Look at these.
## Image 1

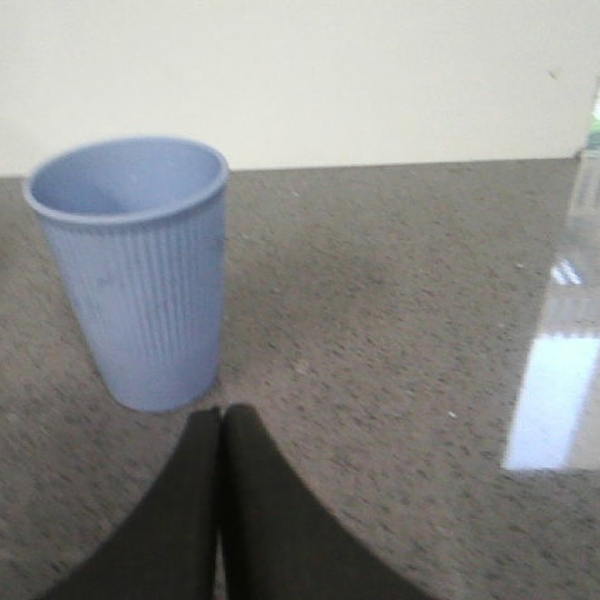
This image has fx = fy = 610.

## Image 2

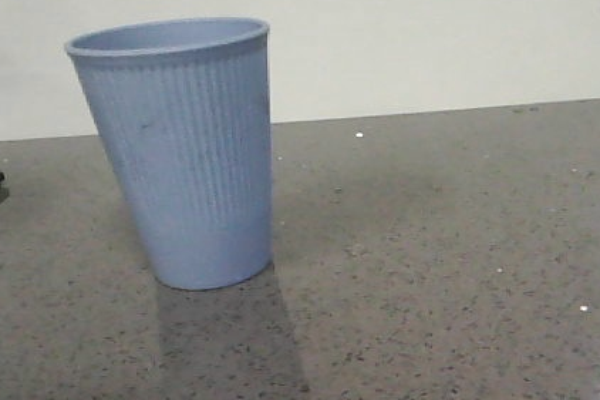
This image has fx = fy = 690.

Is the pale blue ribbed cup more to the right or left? Left.
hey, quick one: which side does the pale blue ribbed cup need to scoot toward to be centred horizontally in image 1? Right.
